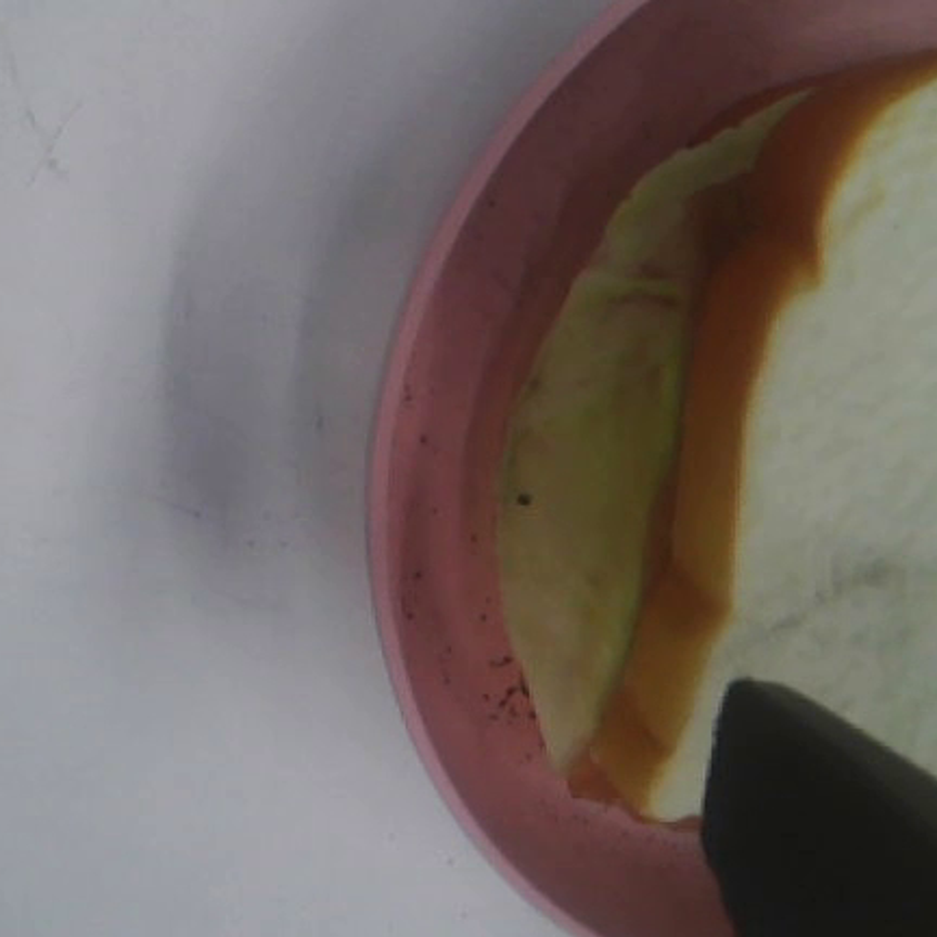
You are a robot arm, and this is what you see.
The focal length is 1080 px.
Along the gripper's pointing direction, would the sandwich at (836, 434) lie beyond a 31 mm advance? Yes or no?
yes
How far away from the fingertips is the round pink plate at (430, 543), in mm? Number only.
101
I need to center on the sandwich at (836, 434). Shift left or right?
right
